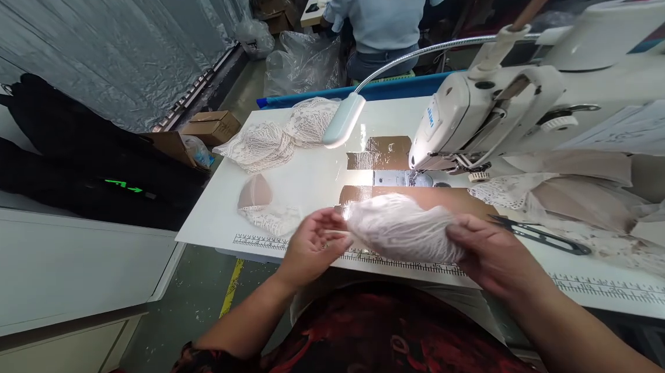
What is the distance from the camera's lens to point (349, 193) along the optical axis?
0.360 m

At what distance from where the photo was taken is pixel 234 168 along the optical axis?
0.423m

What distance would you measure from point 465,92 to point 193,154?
1644mm

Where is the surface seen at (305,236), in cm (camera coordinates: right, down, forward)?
(-3.6, 8.6, 23.3)

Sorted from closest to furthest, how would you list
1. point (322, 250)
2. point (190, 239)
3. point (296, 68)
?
1. point (322, 250)
2. point (190, 239)
3. point (296, 68)

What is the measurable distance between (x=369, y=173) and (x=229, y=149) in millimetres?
333

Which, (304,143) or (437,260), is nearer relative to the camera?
(437,260)

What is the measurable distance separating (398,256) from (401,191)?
16.9 cm

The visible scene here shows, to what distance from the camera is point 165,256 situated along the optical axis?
38.54 inches

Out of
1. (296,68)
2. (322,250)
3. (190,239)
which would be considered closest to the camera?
(322,250)

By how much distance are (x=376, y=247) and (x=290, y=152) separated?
32.0 centimetres

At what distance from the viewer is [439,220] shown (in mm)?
212

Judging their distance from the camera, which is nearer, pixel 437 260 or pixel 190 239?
pixel 437 260

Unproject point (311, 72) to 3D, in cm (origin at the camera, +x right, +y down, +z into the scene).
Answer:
(-13.8, -95.6, 115.3)

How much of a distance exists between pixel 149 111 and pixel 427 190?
1996 mm

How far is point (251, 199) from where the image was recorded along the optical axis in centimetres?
35.1

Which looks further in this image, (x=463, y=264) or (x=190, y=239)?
(x=190, y=239)

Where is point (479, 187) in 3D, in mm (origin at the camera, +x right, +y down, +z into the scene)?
(243, 2, 342)

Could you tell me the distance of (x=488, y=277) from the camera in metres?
0.213

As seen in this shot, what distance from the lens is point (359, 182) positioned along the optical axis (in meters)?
0.373

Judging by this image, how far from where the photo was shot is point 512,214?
317 millimetres

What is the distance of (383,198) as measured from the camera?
0.251 metres

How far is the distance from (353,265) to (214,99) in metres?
2.469
